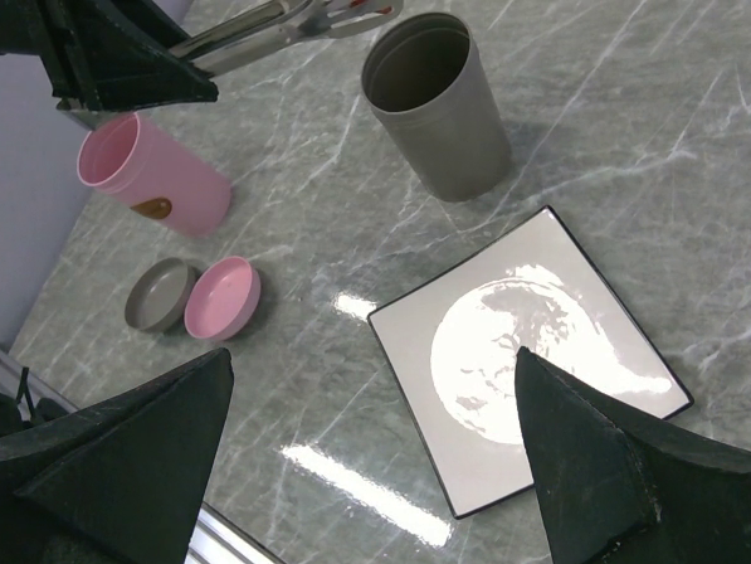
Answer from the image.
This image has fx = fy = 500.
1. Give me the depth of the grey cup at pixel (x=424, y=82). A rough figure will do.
49 cm
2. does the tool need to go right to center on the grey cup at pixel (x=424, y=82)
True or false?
true
